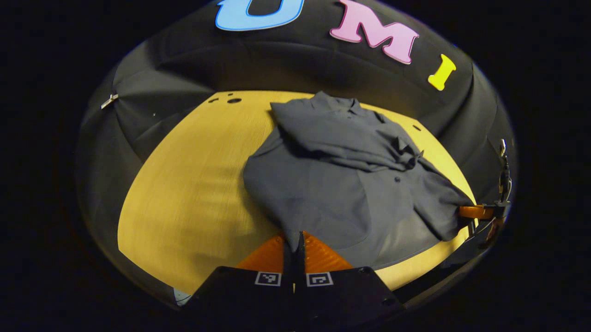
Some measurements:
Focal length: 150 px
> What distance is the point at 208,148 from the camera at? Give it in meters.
0.276 m
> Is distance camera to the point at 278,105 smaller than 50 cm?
yes
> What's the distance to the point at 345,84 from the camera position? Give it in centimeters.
48.4 cm
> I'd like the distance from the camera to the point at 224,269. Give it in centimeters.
6.4 cm
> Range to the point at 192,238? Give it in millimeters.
151 mm
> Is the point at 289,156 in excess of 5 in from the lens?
yes
